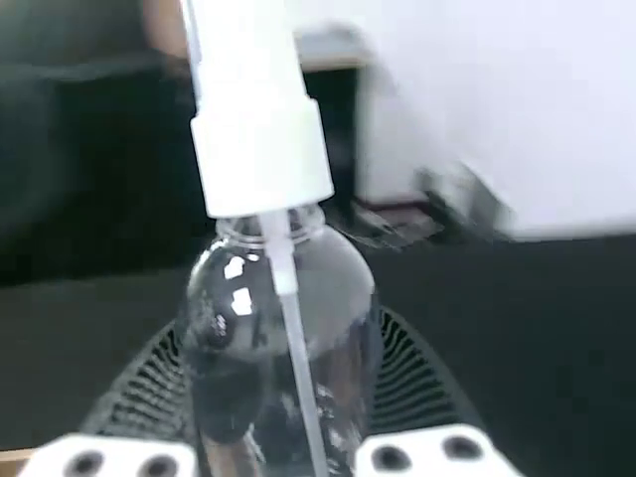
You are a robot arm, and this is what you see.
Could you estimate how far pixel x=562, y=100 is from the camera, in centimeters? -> Approx. 87.3 centimeters
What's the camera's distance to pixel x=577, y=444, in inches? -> Approx. 9.8 inches
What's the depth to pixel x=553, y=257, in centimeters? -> Approx. 39.0 centimeters
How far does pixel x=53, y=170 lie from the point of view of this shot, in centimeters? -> Approx. 59.3 centimeters
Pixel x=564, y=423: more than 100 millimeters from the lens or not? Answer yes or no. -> Yes
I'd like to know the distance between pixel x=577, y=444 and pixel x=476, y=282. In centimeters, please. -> Approx. 14.4 centimeters
